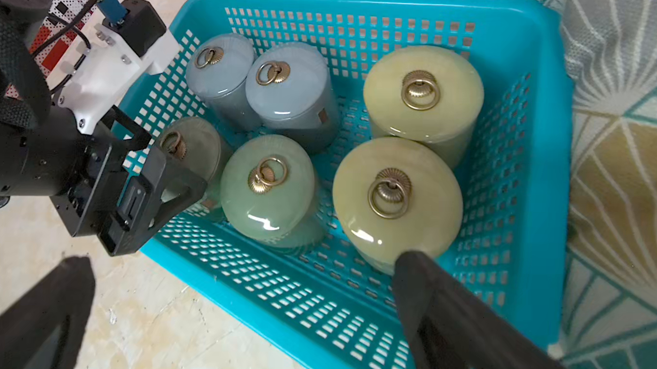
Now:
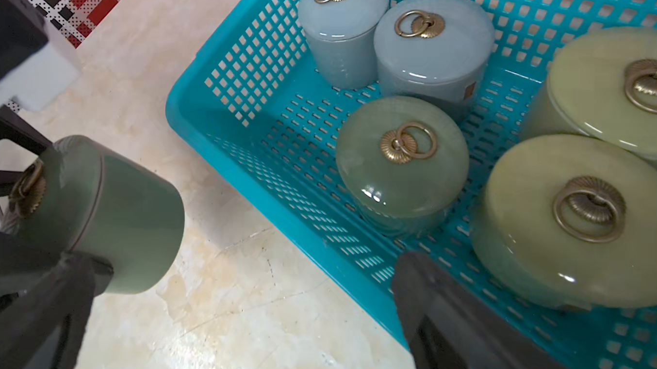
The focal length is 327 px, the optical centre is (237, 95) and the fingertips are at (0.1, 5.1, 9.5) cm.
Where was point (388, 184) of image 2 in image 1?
[263, 212]
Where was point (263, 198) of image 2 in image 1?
[175, 261]
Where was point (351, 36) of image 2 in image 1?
[231, 89]
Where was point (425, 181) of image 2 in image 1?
[287, 202]
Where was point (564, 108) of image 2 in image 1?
[374, 117]
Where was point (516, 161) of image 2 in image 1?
[346, 169]
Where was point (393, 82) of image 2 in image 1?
[264, 122]
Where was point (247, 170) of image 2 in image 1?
[163, 238]
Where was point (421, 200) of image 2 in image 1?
[290, 218]
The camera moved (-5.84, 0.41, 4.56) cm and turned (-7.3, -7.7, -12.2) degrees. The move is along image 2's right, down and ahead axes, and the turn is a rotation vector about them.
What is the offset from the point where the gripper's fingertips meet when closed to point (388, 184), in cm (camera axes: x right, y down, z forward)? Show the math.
In image 1: (263, 212)
Lens distortion: small
Corrected for the turn = (263, 212) rotated by (7.3, 7.7, 12.2) degrees = (285, 176)
Parallax in x = 285 - 388 = -103 px
Pixels from centre = 285 - 237 = 48 px
Depth = (focal length · move right - pixels from centre · move ahead) / parallax = (327 · (-5.84) - 48 · 4.56) / (-103) = (-1909.68 - 218.88) / (-103) = -2128.56 / (-103) = 20.7 cm
Right of the camera ≈ 9.6 cm
Down from the camera ≈ 5.3 cm
From the fingertips = (right, down, depth) - fingertips = (9.6, 5.3, 20.7) - (0.1, 5.1, 9.5) = (9.5, 0.2, 11.2) cm
Between the fingers? no
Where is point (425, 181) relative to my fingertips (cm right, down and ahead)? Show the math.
In image 1: (287, 202)
Lens distortion: small
Corrected for the turn = (287, 202) rotated by (7.3, 7.7, 12.2) degrees = (311, 172)
Parallax in x = 311 - 425 = -114 px
Pixels from centre = 311 - 237 = 74 px
Depth = (focal length · move right - pixels from centre · move ahead) / parallax = (327 · (-5.84) - 74 · 4.56) / (-114) = (-1909.68 - 337.44) / (-114) = -2247.12 / (-114) = 19.7 cm
Right of the camera ≈ 11.3 cm
Down from the camera ≈ 4.9 cm
From the fingertips = (right, down, depth) - fingertips = (11.3, 4.9, 19.7) - (0.1, 5.1, 9.5) = (11.2, -0.2, 10.2) cm
Between the fingers? no
